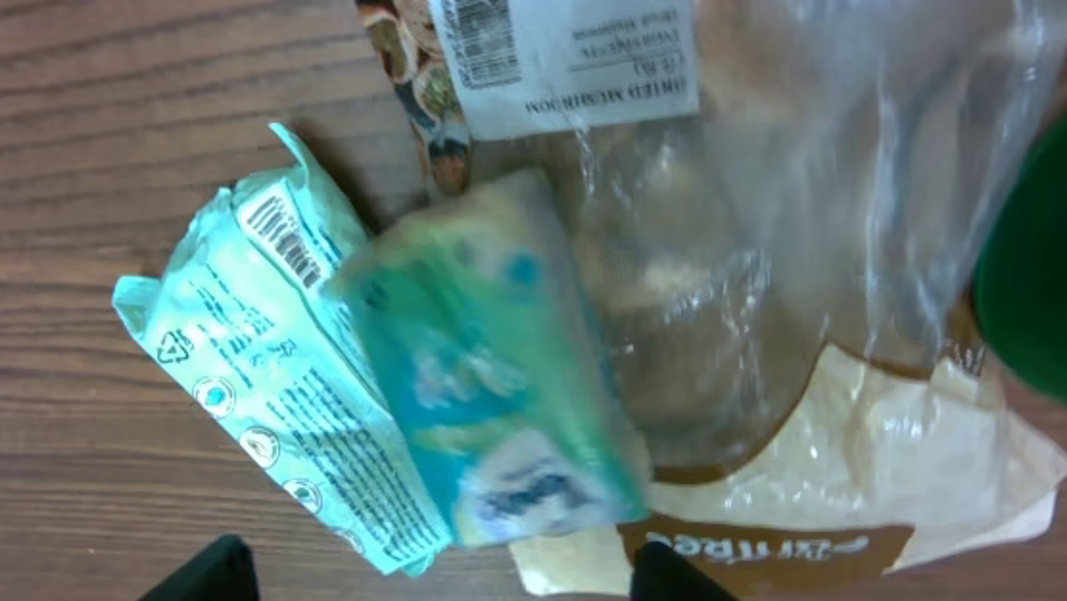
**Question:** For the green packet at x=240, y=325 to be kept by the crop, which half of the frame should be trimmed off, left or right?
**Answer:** right

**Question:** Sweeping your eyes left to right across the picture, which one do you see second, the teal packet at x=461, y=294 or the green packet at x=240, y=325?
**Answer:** the teal packet

